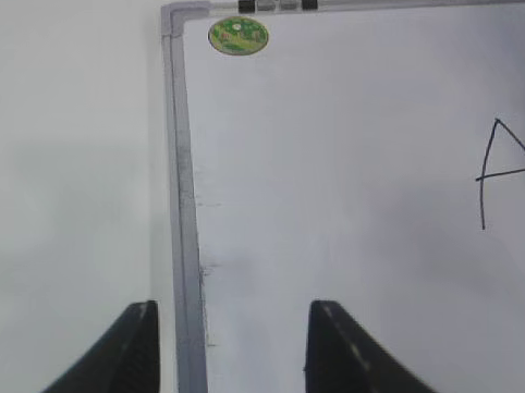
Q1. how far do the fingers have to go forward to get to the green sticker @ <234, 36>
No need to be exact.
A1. 42 cm

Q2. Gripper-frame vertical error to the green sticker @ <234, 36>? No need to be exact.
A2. up 4 cm

